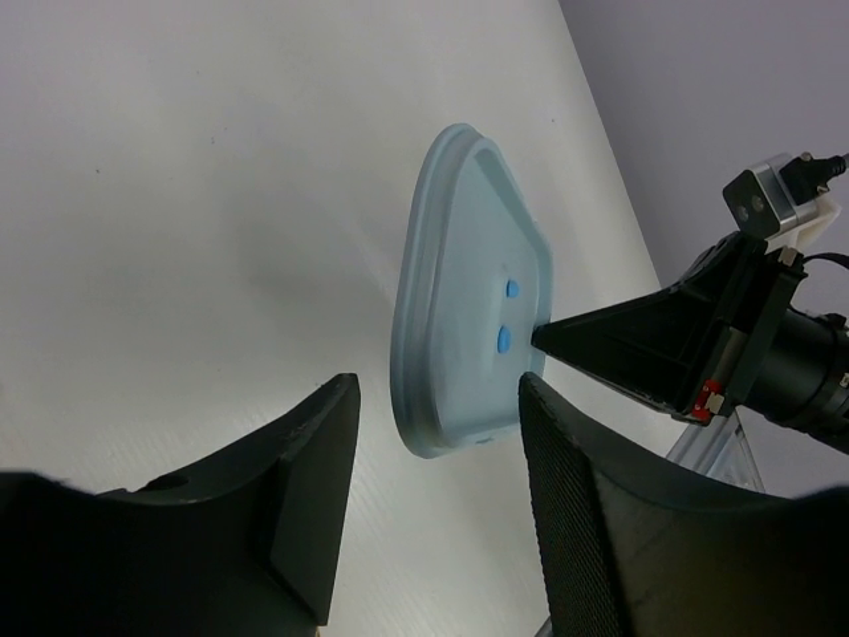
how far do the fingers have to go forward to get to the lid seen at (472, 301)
Still 3.7 centimeters.
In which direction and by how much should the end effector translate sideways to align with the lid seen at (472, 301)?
Roughly 1.3 centimeters right.
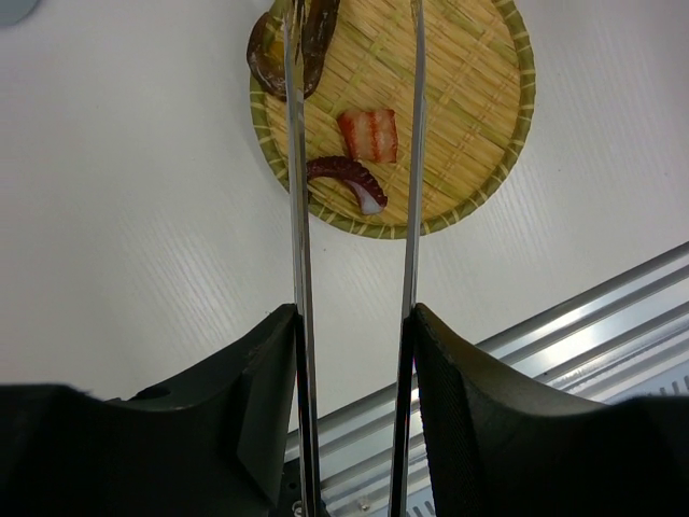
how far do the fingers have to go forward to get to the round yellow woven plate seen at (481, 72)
Still 18.3 centimeters.
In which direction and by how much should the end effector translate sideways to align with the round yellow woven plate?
Roughly 8.1 centimeters right.
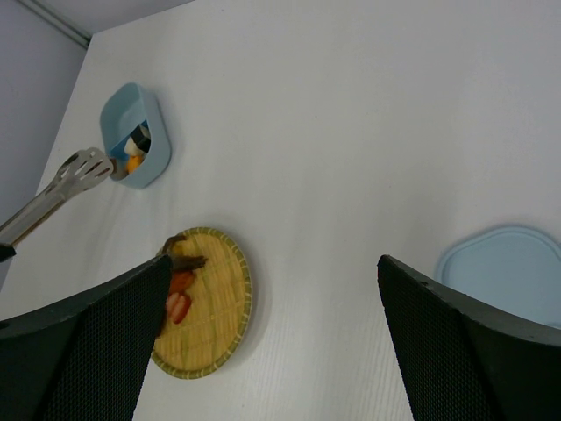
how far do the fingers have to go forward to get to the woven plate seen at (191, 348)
Still 5.7 centimeters.
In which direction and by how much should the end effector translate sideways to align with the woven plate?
Roughly 10.1 centimeters left.
